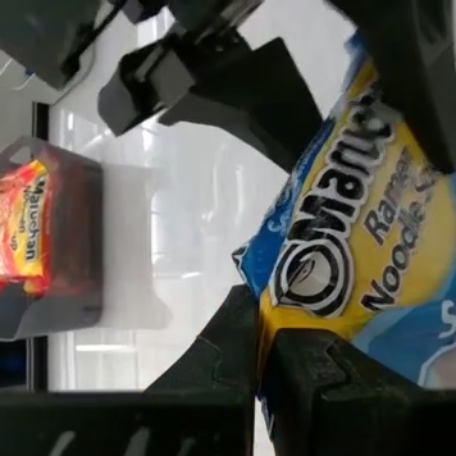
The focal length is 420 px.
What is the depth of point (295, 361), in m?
0.068
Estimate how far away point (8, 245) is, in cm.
40.0
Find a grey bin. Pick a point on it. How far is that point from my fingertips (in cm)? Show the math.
Where the fingertips would meet: pixel (262, 307), depth: about 11.0 cm
Grey bin: pixel (31, 319), depth: about 36.0 cm
Ahead = object depth - fingertip depth = 36.0 - 11.0 = 25.0 cm
Right of the fingertips: about -17.8 cm
Down from the fingertips: about 5.5 cm
Straight-line distance = sqrt(ahead^2 + right^2 + down^2) = sqrt(25.0^2 + (-17.8)^2 + 5.5^2) = 31.2 cm
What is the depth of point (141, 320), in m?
0.366
